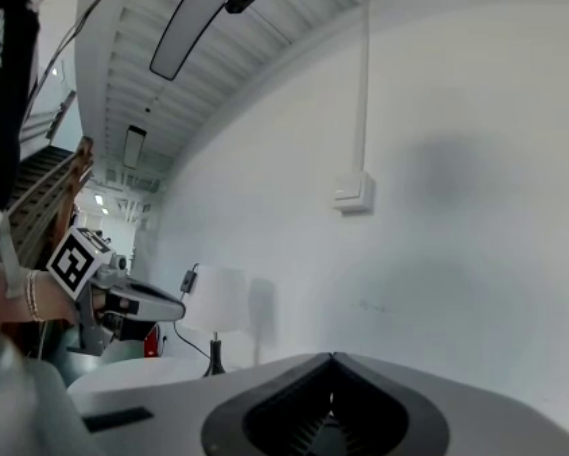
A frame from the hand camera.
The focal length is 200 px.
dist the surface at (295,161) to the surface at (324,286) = 45.1cm.
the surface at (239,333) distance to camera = 74.5cm.
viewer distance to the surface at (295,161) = 72.0cm.
